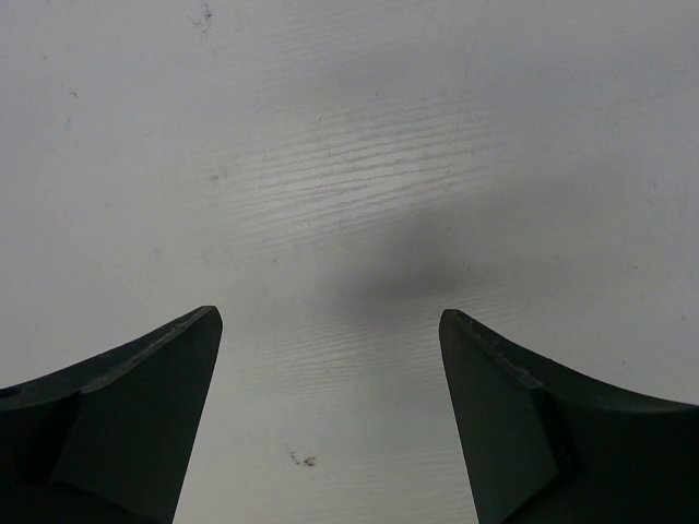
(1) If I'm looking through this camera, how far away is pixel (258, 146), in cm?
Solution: The camera is 24.6 centimetres from pixel (258, 146).
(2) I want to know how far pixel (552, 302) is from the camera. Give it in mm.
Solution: It's 238 millimetres away.
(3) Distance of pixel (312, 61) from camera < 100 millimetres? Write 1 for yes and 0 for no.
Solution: 0
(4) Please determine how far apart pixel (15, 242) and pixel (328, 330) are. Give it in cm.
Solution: About 21.3 centimetres, straight-line.
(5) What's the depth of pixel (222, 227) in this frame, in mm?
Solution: About 256 millimetres from the camera.
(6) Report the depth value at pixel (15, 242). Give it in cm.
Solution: Close to 27.5 centimetres.
